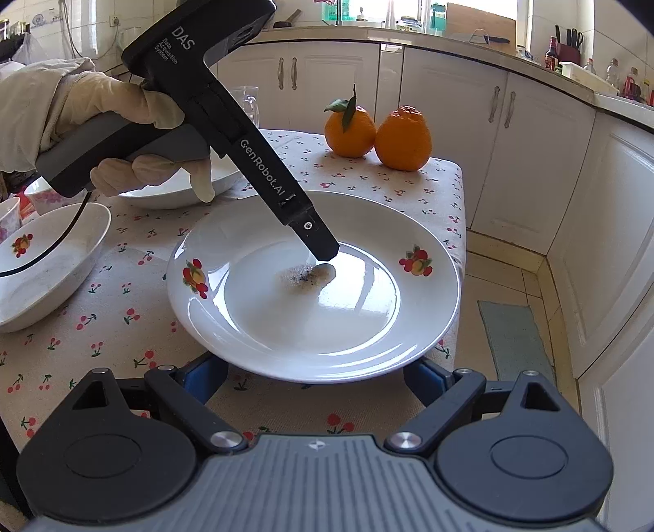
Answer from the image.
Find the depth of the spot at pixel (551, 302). 891 millimeters
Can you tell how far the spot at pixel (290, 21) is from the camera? 1218 millimeters
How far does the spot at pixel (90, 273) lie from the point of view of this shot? 209 millimeters
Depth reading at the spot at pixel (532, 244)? 1037 millimeters
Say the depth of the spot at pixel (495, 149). 897 millimeters
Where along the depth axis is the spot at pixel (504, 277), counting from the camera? 1068 millimeters
